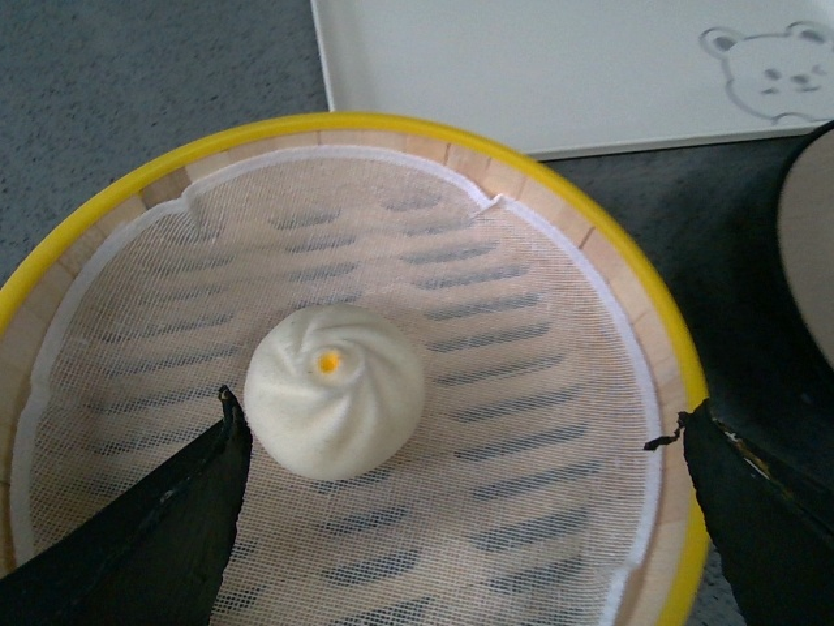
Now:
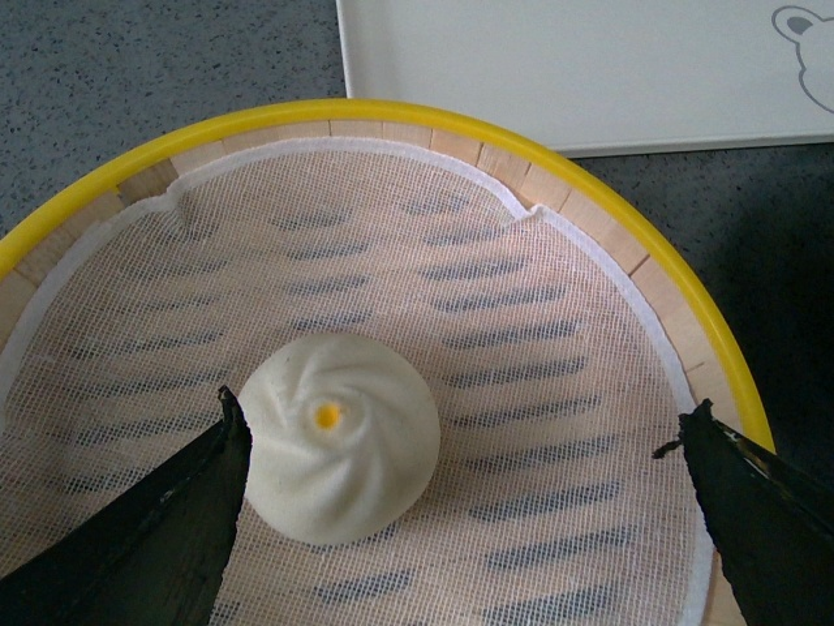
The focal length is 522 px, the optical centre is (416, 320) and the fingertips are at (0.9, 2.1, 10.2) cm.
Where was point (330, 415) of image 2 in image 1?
[330, 361]
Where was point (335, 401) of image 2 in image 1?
[334, 350]
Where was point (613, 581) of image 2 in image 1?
[581, 504]
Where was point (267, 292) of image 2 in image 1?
[270, 280]
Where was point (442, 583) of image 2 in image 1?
[434, 513]
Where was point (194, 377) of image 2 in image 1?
[210, 353]
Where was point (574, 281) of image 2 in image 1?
[535, 258]
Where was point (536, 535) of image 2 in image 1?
[513, 470]
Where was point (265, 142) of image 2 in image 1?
[264, 152]
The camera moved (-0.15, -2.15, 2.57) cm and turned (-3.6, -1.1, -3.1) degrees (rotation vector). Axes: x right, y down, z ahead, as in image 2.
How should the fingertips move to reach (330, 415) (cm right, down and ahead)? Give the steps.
Same point in image 1: (330, 361)
Lens distortion: small
Without the rotation = (330, 361) rotated by (3.6, 1.1, 3.1) degrees = (339, 324)
Disparity in y = 324 - 415 = -91 px
Pixels from centre = 324 - 320 = 4 px
Depth = (focal length * move down - pixels from centre * move ahead) / disparity = (522 * (-2.15) - 4 * 2.57) / (-91) = (-1122.3 - 10.28) / (-91) = -1132.58 / (-91) = 12.4 cm
Right of the camera = (x - centre x) * depth / focal length = (330 - 416) * 12.4 / 522 = -2.0 cm
Down from the camera = (y - centre y) * depth / focal length = (415 - 320) * 12.4 / 522 = 2.3 cm
From the fingertips = (right, down, depth) - fingertips = (-2.0, 2.3, 12.4) - (0.9, 2.1, 10.2) = (-2.9, 0.2, 2.2) cm
Would closing now pinch that exact spot? no
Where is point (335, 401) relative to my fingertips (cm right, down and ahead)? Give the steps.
Same point in image 1: (334, 350)
Lens distortion: small
Without the rotation = (334, 350) rotated by (3.6, 1.1, 3.1) degrees = (344, 313)
Disparity in y = 313 - 401 = -88 px
Pixels from centre = 313 - 320 = -7 px
Depth = (focal length * move down - pixels from centre * move ahead) / disparity = (522 * (-2.15) - (-7) * 2.57) / (-88) = (-1122.3 - (-17.99)) / (-88) = -1104.31 / (-88) = 12.5 cm
Right of the camera = (x - centre x) * depth / focal length = (335 - 416) * 12.5 / 522 = -1.9 cm
Down from the camera = (y - centre y) * depth / focal length = (401 - 320) * 12.5 / 522 = 1.9 cm
From the fingertips = (right, down, depth) - fingertips = (-1.9, 1.9, 12.5) - (0.9, 2.1, 10.2) = (-2.8, -0.2, 2.3) cm
Would closing now pinch that exact spot? no
